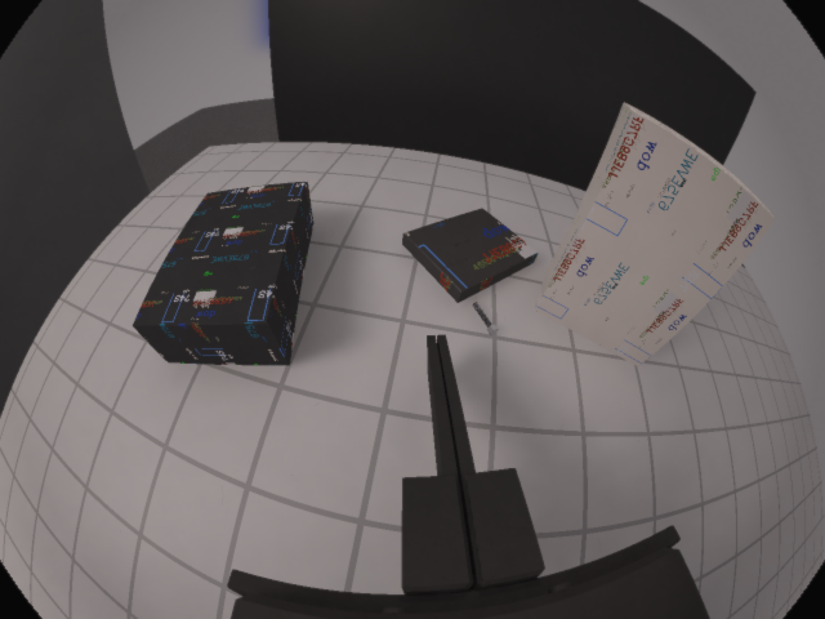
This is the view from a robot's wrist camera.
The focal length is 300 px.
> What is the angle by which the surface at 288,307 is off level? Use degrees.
90 degrees
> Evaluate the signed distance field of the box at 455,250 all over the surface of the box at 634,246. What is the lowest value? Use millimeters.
13 millimeters
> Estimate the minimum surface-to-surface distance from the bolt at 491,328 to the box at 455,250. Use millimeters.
7 millimeters
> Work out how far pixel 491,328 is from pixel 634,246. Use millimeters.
101 millimeters
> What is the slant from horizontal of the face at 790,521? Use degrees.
0 degrees
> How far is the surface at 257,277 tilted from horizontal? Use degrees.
0 degrees
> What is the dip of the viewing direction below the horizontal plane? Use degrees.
52 degrees
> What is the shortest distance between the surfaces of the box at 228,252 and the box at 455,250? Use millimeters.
74 millimeters
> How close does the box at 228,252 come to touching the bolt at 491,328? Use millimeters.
116 millimeters
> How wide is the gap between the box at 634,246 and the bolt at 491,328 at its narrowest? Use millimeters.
38 millimeters
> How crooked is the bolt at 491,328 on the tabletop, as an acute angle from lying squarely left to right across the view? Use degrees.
65 degrees
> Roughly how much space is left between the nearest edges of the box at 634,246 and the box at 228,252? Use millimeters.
163 millimeters
